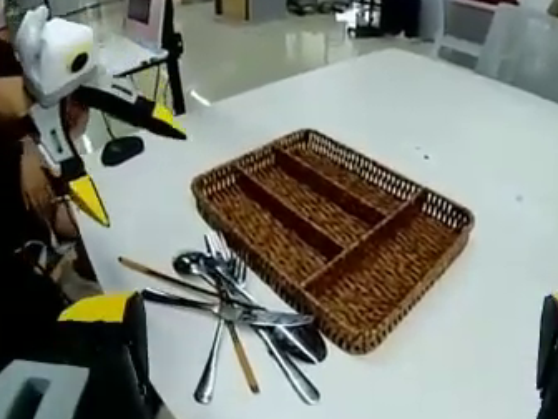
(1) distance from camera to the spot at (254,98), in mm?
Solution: 862 mm
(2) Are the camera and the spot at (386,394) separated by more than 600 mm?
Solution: nope
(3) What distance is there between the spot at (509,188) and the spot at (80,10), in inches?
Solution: 273.8 in
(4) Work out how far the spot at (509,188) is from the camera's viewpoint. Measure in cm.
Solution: 53.7 cm
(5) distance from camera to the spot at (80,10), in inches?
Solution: 193.9 in
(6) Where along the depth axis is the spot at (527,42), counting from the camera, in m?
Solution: 0.876 m
